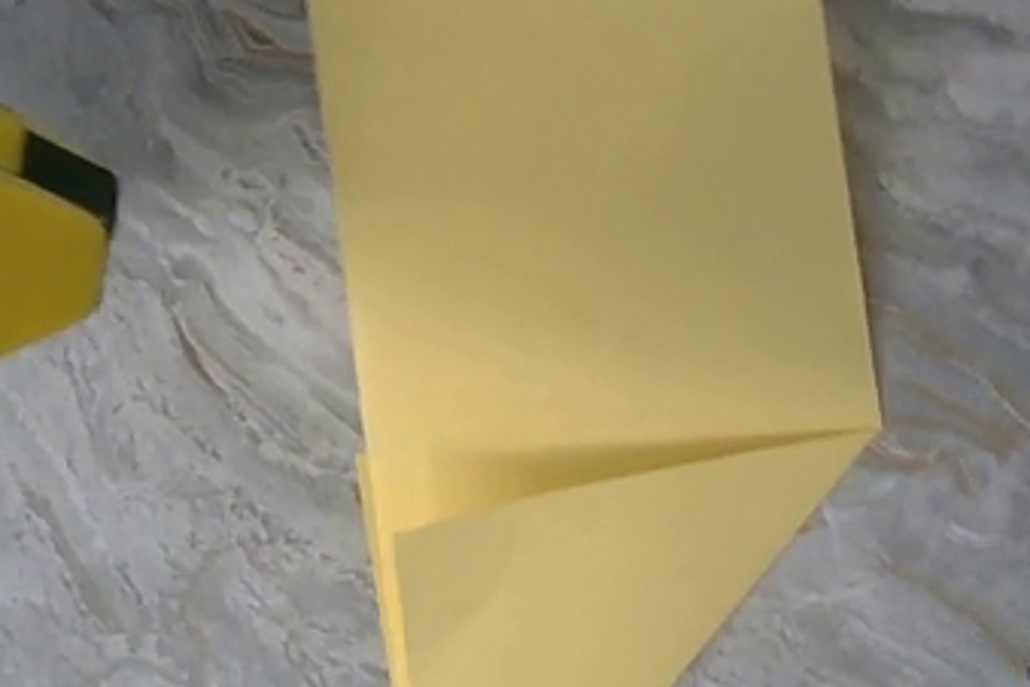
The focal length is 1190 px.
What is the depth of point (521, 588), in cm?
21.2
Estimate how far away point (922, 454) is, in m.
0.210
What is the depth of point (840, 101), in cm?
23.3
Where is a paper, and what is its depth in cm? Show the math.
Location: (587, 220)
Edges: (365, 443), (873, 374)
Span in pixels = sqrt((873 - 365)**2 + (443 - 374)**2) = 513 px
Actual span ~ 9.5 cm
Depth = focal length * actual span / span in pixels = 1190 * 9.5 / 513 = 22.0 cm
